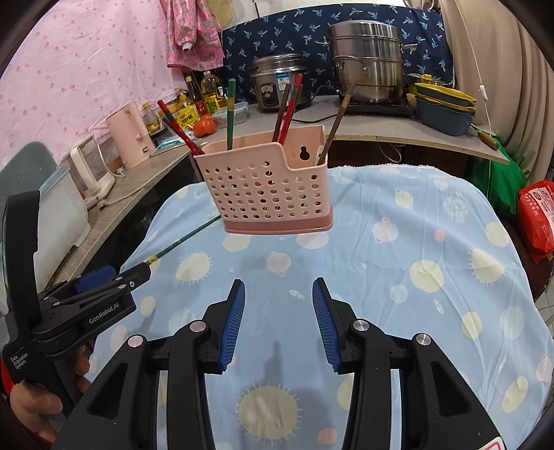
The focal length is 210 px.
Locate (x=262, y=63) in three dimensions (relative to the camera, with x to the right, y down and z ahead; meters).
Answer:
(-0.062, -0.679, 0.660)

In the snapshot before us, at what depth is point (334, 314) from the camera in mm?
85

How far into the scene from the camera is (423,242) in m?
0.255

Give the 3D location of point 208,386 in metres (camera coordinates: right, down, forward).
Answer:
(-0.077, 0.170, 0.185)

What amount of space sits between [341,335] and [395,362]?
0.082ft

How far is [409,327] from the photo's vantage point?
187 millimetres

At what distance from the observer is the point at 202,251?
34.2 centimetres

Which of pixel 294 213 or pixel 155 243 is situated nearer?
pixel 294 213

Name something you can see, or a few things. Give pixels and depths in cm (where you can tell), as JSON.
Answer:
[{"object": "red bag", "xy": [538, 222]}, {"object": "rice cooker", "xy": [279, 81], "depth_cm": 69.3}, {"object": "steel stacked steamer", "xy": [367, 62], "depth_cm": 48.2}, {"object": "holder", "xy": [270, 190], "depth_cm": 29.0}]

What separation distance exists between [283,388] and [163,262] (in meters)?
0.285

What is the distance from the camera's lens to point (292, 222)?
321 mm

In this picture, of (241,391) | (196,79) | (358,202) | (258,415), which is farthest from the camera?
(196,79)

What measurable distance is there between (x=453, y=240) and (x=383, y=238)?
11.1 centimetres

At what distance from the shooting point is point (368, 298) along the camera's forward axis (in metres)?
0.226

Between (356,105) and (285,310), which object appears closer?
(285,310)

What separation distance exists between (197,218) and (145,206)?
1.266 feet

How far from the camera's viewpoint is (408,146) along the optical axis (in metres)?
0.534

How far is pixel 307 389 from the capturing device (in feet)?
0.557
